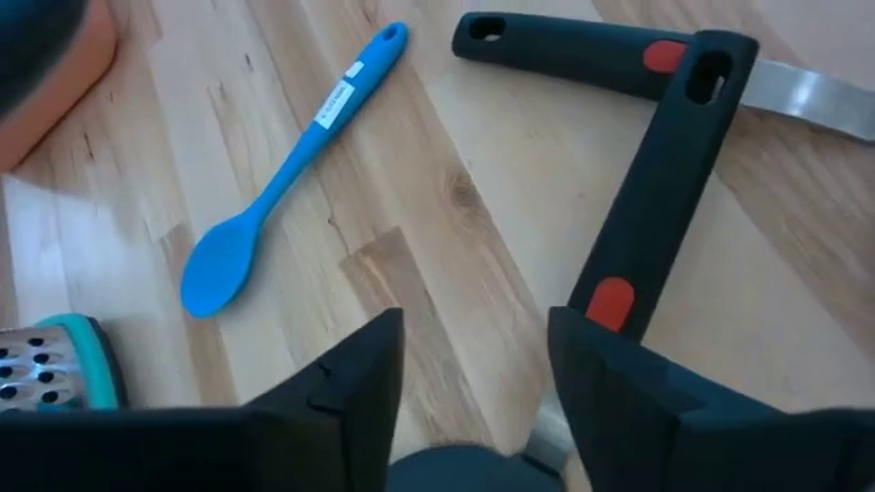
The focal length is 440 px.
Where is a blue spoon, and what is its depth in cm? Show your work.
Pixel: (220, 260)
Edge pixels: (188, 311), (377, 33)
Size in the image = √((377 − 188)² + (311 − 33)²) = 336 px
True size ≈ 18.9 cm
Depth = focal length × true size / size in the image = 440 × 18.9 / 336 = 24.8 cm
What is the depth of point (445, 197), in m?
0.217
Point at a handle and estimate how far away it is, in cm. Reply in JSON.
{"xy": [372, 66], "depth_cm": 23.2}
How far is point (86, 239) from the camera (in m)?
0.327
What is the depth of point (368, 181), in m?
0.236
